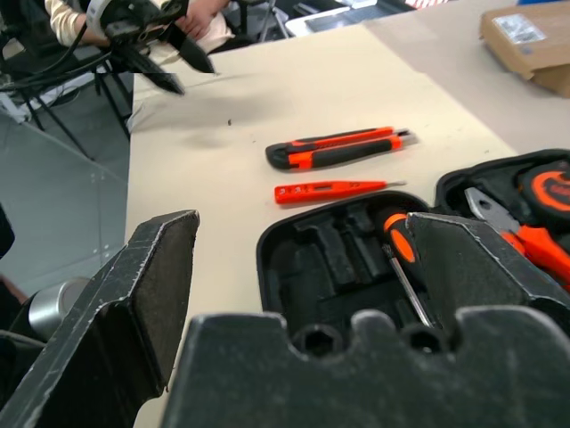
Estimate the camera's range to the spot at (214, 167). 0.39 meters
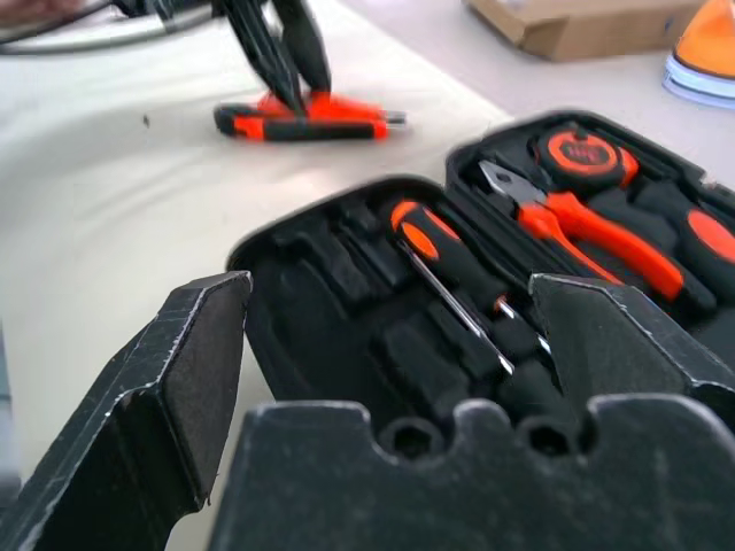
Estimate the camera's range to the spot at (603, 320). 0.07 meters
